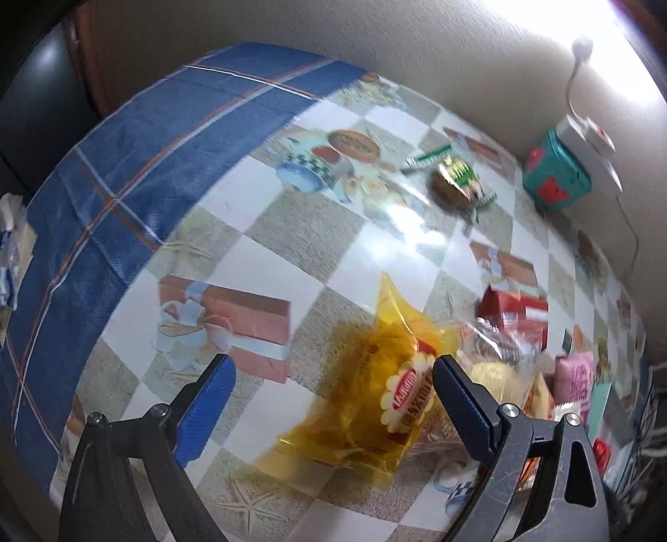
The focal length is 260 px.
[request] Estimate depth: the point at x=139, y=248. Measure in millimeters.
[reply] approx. 150mm
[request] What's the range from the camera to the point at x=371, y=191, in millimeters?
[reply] approx. 196mm
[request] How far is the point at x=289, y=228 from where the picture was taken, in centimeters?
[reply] approx. 17.4cm
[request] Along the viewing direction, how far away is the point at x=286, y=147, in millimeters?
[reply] approx. 199mm
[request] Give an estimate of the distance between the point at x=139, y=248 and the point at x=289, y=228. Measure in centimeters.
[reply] approx. 11.7cm
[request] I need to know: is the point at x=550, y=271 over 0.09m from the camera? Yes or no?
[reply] yes
